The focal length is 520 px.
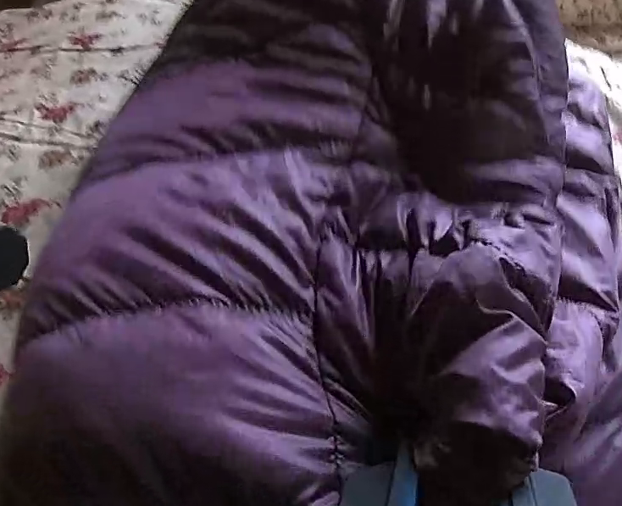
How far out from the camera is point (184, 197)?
0.499 feet

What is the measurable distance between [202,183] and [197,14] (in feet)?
0.418

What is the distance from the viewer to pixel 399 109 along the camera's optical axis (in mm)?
176

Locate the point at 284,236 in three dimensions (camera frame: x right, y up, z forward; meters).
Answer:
(-0.007, 0.004, 0.142)

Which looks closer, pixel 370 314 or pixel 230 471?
pixel 230 471

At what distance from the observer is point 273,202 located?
0.151m

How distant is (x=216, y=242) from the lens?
0.141 metres

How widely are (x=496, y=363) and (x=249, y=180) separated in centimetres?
9.5

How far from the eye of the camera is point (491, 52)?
6.43 inches

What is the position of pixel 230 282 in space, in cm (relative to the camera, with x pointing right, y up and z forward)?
(-2.1, -0.7, 13.3)

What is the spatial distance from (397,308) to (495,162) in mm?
65

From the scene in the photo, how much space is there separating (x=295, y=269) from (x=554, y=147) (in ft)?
0.311

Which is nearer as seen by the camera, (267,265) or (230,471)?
(230,471)

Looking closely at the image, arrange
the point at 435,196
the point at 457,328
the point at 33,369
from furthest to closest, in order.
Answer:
1. the point at 435,196
2. the point at 33,369
3. the point at 457,328

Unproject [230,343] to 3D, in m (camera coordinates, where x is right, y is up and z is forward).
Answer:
(-0.020, -0.021, 0.122)

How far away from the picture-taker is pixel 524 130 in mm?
157

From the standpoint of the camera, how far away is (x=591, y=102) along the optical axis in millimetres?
190

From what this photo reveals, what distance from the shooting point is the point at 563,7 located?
0.851 m

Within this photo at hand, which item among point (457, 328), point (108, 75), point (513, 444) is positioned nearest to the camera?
point (513, 444)

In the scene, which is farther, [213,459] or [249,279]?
[249,279]

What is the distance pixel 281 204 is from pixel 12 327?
17.5cm

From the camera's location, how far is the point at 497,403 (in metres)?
0.083

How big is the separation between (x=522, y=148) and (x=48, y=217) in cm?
26.4
